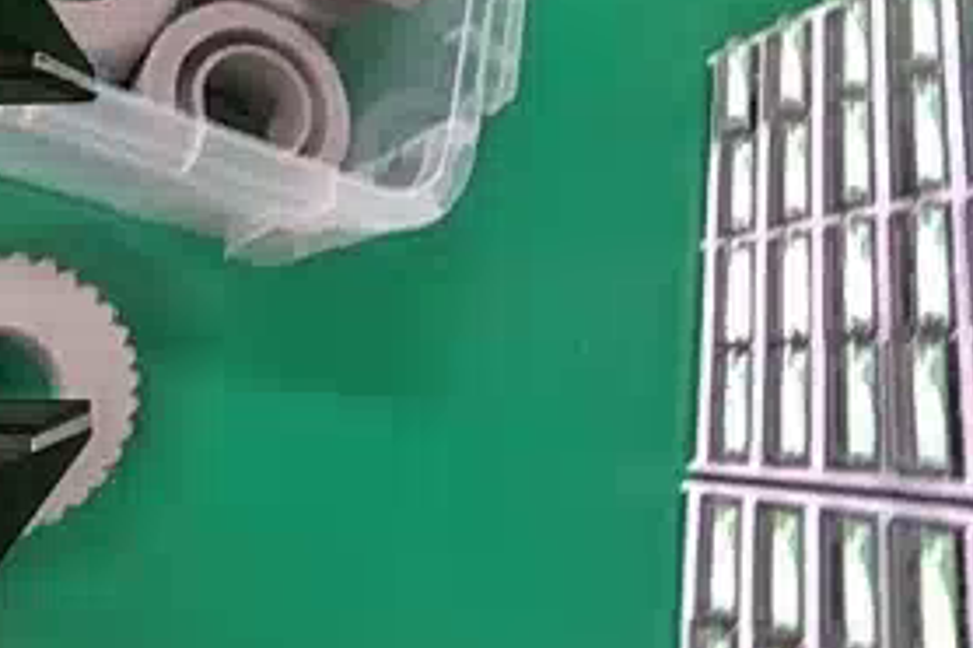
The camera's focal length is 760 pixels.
At its longest, the gray flanged nut @ (232,54) measures roughly 0.089 metres.
